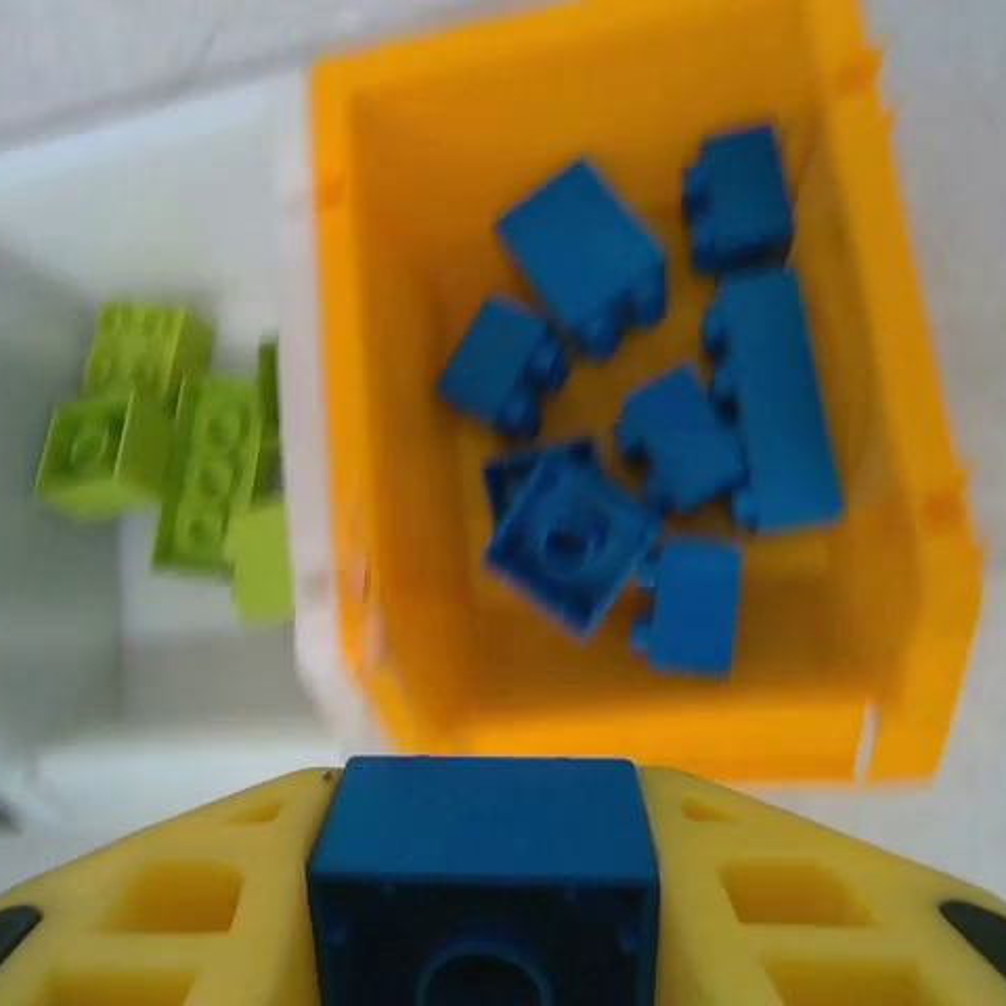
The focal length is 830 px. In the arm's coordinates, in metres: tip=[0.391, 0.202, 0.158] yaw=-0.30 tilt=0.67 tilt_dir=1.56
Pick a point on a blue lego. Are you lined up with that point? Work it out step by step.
Blue lego: at (476, 881)
Where the gripper would land if lowered straight down: (483, 816)
Gap right in the image ≈ 0.006 m
Gap up in the image ≈ 0.000 m
Image right, in the arm's axes = (cos(yaw), sin(yaw)) = (cos(-0.30), sin(-0.30)) = (0.955, -0.296)
Image up, in the arm's axes = (-sin(yaw), cos(yaw)) = (0.296, 0.955)
Move = gap right × image right + gap up × image up = 0.006 × (0.955, -0.296) + 0.000 × (0.296, 0.955) = (0.006, -0.002) m
New position = tip + move = (0.391, 0.202) + (0.006, -0.002) = (0.397, 0.200) m
Distance to move = √(0.006² + (-0.002)²) = 0.006 m
Lined up (within 0.02 m)? 0.006 < 0.02, so yes
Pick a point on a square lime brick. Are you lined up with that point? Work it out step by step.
Square lime brick: at (105, 455)
Where the gripper would land if lowered straight down: (483, 816)
Gap right in the image ≈ -0.137 m
Gap up in the image ≈ 0.077 m
Image right, in the arm's axes = (cos(yaw), sin(yaw)) = (cos(-0.30), sin(-0.30)) = (0.955, -0.296)
Image up, in the arm's axes = (-sin(yaw), cos(yaw)) = (0.296, 0.955)
Move = gap right × image right + gap up × image up = -0.137 × (0.955, -0.296) + 0.077 × (0.296, 0.955) = (-0.108, 0.114) m
New position = tip + move = (0.391, 0.202) + (-0.108, 0.114) = (0.283, 0.316) m
Distance to move = √((-0.108)² + 0.114²) = 0.157 m
Lined up (within 0.02 m)? 0.157 ≥ 0.02, so no
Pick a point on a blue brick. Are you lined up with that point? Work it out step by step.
Blue brick: at (510, 361)
Where the gripper would land if lowered straight down: (483, 816)
Gap right in the image ≈ -0.015 m, after correcting for the viewing angle (in raw pixels, the point is right of the landing spot)
Gap up in the image ≈ 0.094 m
Image right, in the arm's axes = (cos(yaw), sin(yaw)) = (cos(-0.30), sin(-0.30)) = (0.955, -0.296)
Image up, in the arm's axes = (-sin(yaw), cos(yaw)) = (0.296, 0.955)
Move = gap right × image right + gap up × image up = -0.015 × (0.955, -0.296) + 0.094 × (0.296, 0.955) = (0.013, 0.094) m
New position = tip + move = (0.391, 0.202) + (0.013, 0.094) = (0.404, 0.296) m
Distance to move = √(0.013² + 0.094²) = 0.095 m
Lined up (within 0.02 m)? 0.095 ≥ 0.02, so no
